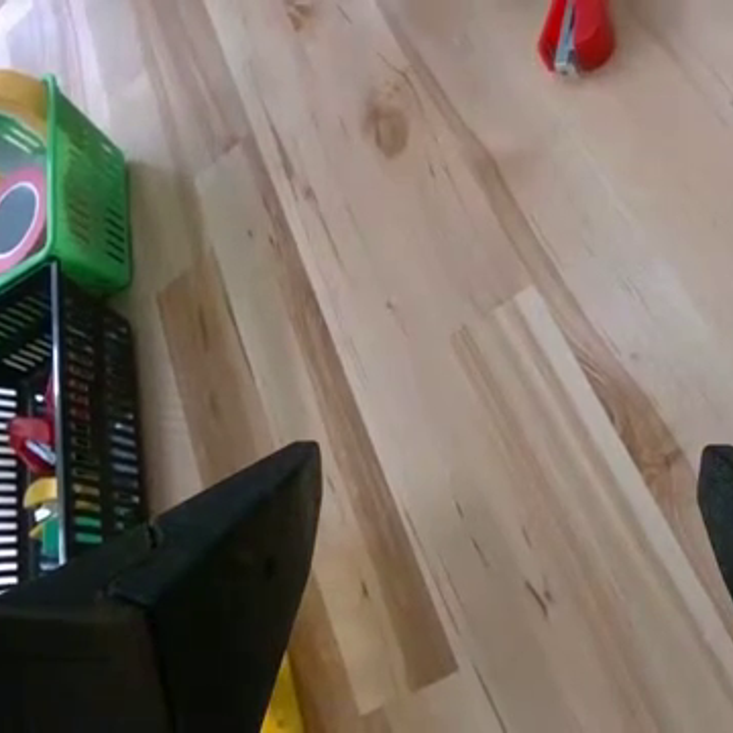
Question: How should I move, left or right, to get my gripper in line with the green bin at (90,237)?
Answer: left

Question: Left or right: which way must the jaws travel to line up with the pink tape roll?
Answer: left

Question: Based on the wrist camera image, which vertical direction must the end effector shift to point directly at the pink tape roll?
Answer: up

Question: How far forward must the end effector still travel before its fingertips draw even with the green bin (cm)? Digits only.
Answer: 23.4

